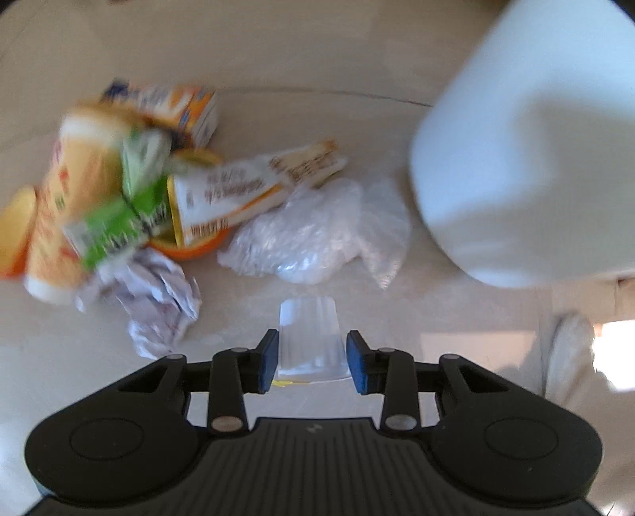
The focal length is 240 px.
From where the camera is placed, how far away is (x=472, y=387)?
73 mm

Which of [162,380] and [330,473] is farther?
[162,380]

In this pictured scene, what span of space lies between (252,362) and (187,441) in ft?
0.168

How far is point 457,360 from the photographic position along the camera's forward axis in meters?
0.083

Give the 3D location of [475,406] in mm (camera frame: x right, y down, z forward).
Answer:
(48, 43, 54)

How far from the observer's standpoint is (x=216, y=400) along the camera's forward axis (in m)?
0.062

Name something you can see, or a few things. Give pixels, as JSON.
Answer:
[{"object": "small clear plastic cup", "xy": [310, 337]}, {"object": "floor", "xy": [318, 60]}]

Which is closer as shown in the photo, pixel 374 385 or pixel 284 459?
pixel 284 459

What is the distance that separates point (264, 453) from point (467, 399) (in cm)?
6.2

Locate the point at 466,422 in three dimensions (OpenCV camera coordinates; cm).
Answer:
(4.2, 4.4, 4.9)

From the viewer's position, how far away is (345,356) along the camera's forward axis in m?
0.124

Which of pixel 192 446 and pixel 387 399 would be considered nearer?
pixel 192 446

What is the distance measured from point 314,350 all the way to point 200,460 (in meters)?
0.089

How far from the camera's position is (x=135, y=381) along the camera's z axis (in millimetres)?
65

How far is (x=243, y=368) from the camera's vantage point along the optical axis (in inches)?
3.55

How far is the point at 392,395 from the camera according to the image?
67mm

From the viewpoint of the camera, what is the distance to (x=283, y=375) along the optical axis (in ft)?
0.391

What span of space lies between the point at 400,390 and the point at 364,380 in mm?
24
